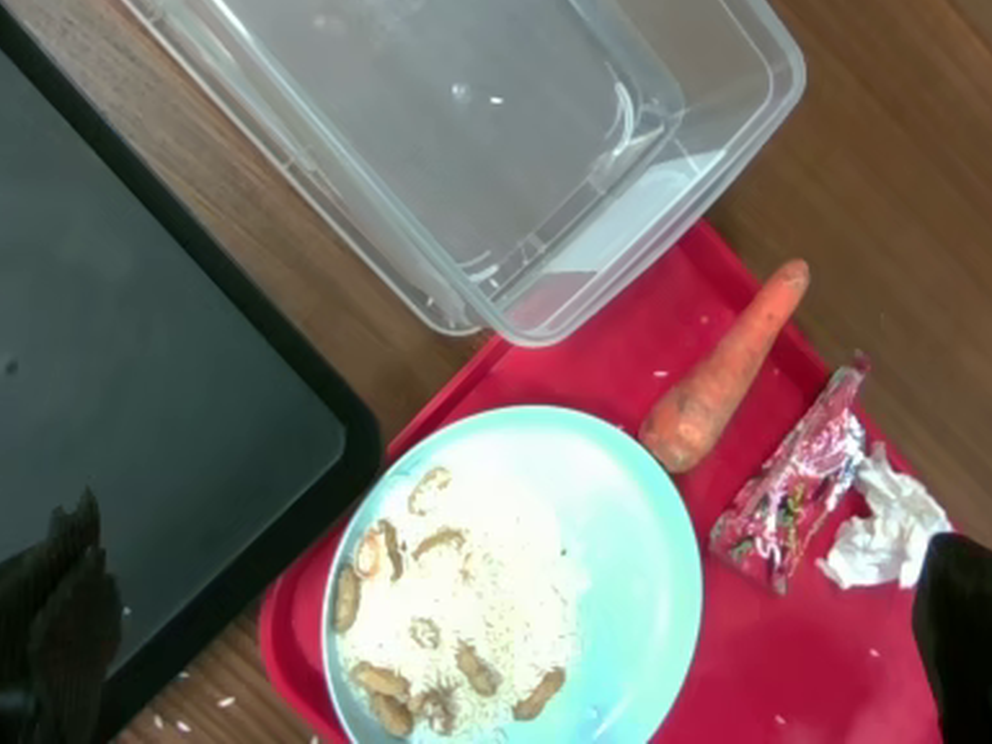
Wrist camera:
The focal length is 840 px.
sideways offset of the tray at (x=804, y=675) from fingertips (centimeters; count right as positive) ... 15.6
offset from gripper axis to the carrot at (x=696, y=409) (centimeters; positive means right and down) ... [8.6, 16.2]
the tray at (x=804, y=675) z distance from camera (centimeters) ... 45.4
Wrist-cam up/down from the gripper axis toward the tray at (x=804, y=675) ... down
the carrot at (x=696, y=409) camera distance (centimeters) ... 40.6
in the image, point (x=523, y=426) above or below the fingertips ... above
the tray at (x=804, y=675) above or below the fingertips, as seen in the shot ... below
